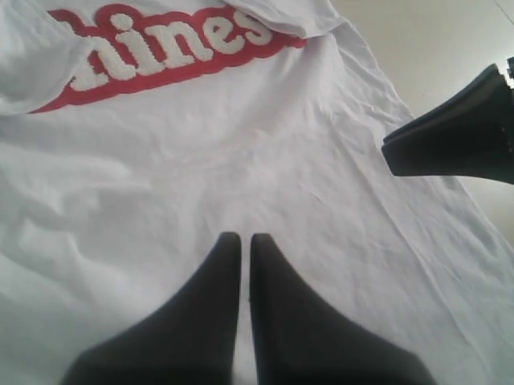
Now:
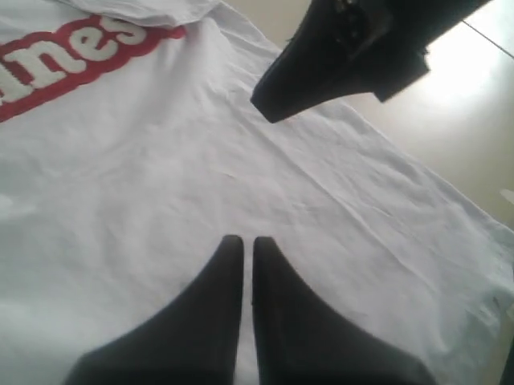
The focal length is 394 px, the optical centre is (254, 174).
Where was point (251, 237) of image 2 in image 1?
[325, 265]
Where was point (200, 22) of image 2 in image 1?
[322, 37]
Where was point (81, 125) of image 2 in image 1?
[199, 114]
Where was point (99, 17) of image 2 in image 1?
[234, 10]
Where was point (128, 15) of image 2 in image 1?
[261, 15]
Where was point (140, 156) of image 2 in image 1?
[243, 157]
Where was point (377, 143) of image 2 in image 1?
[462, 202]
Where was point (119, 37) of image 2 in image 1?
[247, 34]
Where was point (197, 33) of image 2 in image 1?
[317, 46]
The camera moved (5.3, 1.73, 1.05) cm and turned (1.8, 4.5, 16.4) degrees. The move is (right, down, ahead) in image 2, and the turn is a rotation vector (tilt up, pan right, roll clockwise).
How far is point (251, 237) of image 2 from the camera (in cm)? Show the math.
Match in image 1: (325, 265)
Lens distortion: small
Without the rotation = (325, 265) rotated by (-1.8, -4.5, -16.4) degrees = (319, 257)
Shift in x = 319 - 251 = 68 px
Pixels from centre = 319 - 254 = 65 px
Depth = (focal length * move right - pixels from centre * move ahead) / shift = (394 * 5.3 - 65 * 1.05) / 68 = (2088.2 - 68.25) / 68 = 2019.95 / 68 = 29.7 cm
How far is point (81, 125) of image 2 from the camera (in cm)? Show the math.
Match in image 1: (199, 114)
Lens distortion: small
Without the rotation = (199, 114) rotated by (-1.8, -4.5, -16.4) degrees = (154, 148)
Shift in x = 154 - 81 = 73 px
Pixels from centre = 154 - 254 = -100 px
Depth = (focal length * move right - pixels from centre * move ahead) / shift = (394 * 5.3 - (-100) * 1.05) / 73 = (2088.2 - (-105)) / 73 = 2193.2 / 73 = 30.0 cm
